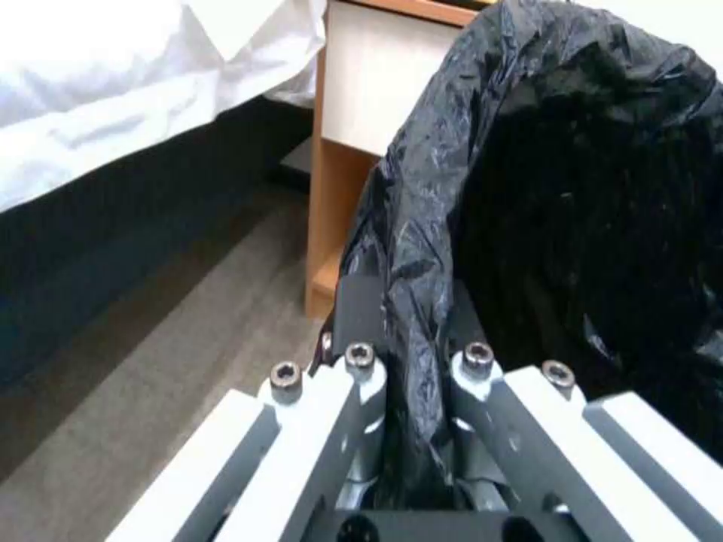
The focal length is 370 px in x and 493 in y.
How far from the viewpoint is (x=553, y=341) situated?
0.198 meters

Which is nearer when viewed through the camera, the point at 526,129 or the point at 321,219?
the point at 526,129

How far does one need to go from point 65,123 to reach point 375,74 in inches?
13.84

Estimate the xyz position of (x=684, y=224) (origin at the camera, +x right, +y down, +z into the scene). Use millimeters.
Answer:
(145, -16, 164)

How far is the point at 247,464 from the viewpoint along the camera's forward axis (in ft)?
0.250

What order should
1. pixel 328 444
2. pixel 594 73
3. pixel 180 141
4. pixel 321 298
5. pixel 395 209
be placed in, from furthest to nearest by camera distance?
pixel 321 298 → pixel 180 141 → pixel 594 73 → pixel 395 209 → pixel 328 444

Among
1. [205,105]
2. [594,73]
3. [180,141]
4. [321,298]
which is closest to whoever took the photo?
[594,73]

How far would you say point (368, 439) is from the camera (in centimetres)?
9.2

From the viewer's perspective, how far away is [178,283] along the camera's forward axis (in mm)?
740

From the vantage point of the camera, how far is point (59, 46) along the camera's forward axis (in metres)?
0.222

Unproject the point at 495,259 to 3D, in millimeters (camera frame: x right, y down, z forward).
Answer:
(71, -4, 194)

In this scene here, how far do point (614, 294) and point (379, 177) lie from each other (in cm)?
13.5

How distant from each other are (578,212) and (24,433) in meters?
0.675

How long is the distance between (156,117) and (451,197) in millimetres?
282

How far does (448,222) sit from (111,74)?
26.5 centimetres

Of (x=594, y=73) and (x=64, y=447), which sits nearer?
(x=594, y=73)

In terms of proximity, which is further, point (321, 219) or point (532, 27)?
point (321, 219)

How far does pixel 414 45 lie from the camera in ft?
1.502

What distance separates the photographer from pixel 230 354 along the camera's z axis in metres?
0.637

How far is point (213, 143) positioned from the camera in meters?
0.483

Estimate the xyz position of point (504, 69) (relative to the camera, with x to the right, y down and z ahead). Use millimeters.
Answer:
(50, -52, 127)

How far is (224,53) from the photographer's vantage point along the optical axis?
295 millimetres

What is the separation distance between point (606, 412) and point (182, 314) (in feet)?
2.365
